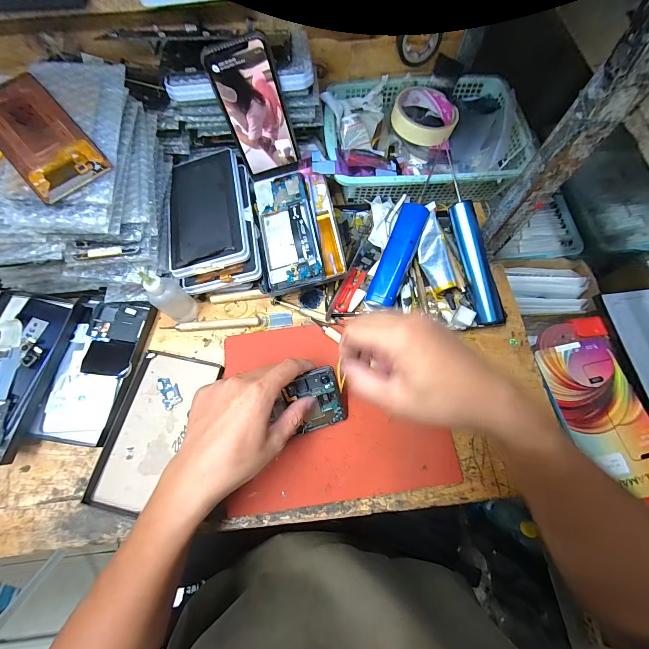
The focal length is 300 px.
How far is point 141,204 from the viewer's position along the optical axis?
0.333 meters

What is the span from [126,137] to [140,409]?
30.9 cm

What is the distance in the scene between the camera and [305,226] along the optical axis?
376 millimetres

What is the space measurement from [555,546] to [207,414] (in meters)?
0.312

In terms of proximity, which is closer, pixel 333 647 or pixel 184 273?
pixel 333 647

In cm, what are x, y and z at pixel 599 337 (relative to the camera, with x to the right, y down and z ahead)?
(37.7, 1.8, 41.4)

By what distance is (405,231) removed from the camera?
370mm

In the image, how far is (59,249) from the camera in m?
0.329

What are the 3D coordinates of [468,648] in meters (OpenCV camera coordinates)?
(0.117, 0.262, 0.245)

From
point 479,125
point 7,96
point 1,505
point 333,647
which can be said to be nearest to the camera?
point 333,647

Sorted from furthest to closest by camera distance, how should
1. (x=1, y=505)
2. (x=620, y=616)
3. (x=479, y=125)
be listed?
(x=479, y=125), (x=1, y=505), (x=620, y=616)

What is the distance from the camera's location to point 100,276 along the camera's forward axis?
1.188 ft

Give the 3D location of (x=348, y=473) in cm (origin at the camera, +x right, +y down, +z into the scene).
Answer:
(2.6, 16.4, 33.3)

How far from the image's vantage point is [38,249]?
321 mm

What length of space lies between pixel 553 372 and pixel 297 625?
1.331ft

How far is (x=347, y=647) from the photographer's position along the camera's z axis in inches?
10.39

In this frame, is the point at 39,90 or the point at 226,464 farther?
the point at 39,90

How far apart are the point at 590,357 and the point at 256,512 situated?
1.501ft

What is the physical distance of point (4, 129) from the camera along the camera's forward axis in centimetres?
29.1

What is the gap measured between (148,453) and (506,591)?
864 millimetres

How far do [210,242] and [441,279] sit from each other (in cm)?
29.7

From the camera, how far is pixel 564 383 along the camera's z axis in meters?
0.381
